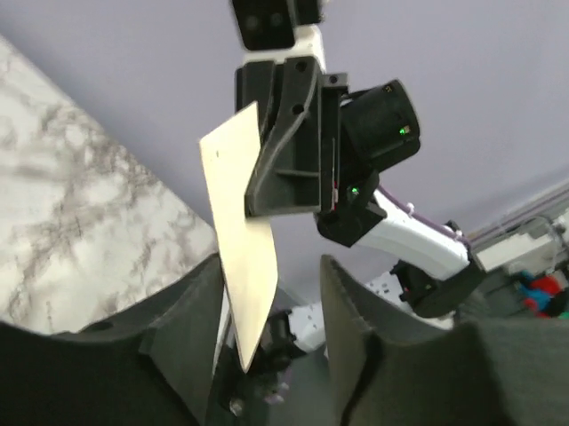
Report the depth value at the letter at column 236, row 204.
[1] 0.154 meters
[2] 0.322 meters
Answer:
1
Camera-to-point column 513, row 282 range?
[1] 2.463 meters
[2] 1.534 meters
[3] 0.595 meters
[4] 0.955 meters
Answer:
1
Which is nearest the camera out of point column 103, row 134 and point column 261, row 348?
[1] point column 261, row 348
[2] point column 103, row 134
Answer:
1
